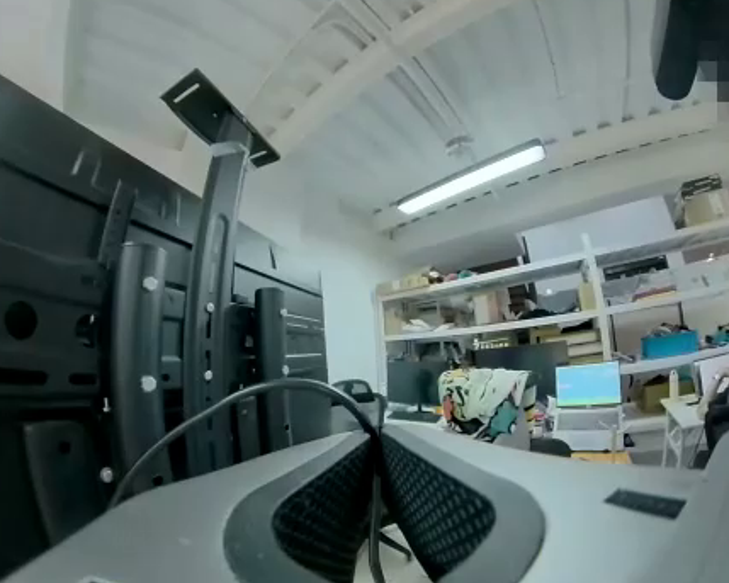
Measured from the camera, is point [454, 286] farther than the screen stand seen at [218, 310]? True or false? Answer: true
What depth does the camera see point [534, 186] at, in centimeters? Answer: around 246.7 centimeters
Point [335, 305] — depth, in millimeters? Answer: around 2374 millimeters
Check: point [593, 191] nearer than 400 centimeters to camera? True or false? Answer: true
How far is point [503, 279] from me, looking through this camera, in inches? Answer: around 85.7 inches
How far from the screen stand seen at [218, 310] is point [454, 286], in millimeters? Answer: around 2299 millimeters
